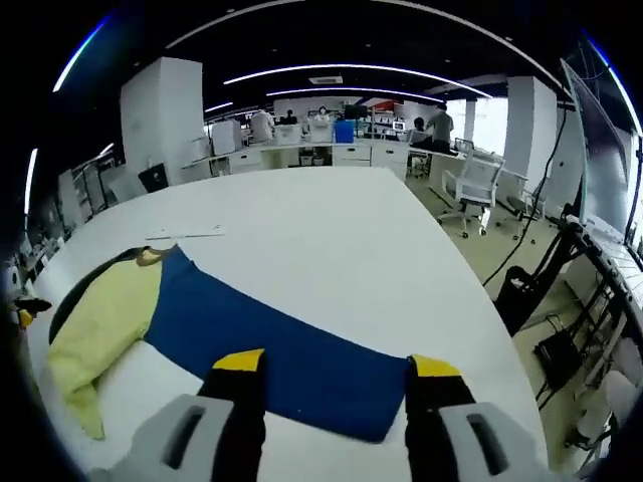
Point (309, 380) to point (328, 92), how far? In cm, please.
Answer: I'd say 681.1 cm.
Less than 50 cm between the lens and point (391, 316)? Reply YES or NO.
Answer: YES
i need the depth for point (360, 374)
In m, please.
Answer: About 0.169 m.
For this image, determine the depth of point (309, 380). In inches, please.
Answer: I'd estimate 6.5 in.
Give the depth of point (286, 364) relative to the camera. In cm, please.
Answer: 17.9 cm from the camera.
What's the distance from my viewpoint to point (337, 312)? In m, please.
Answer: Around 0.234 m.
